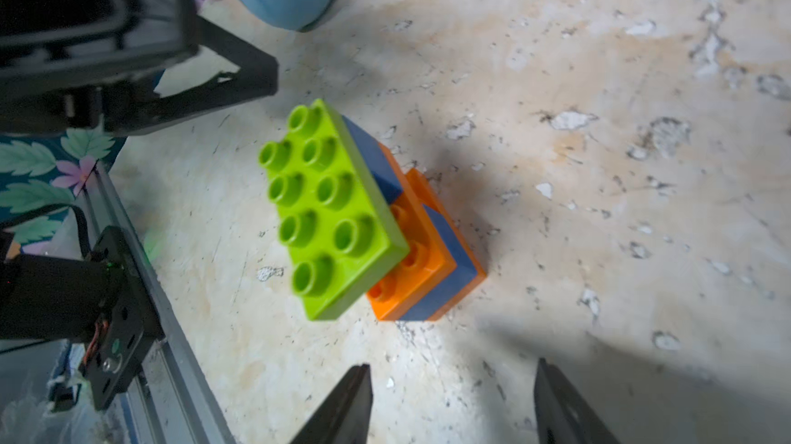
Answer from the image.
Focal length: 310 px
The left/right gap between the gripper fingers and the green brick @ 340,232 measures 2.6 centimetres left.
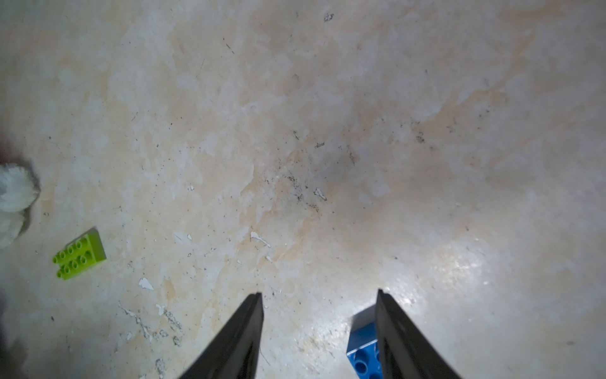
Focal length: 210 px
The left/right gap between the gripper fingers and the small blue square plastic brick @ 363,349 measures 3.4 centimetres right.
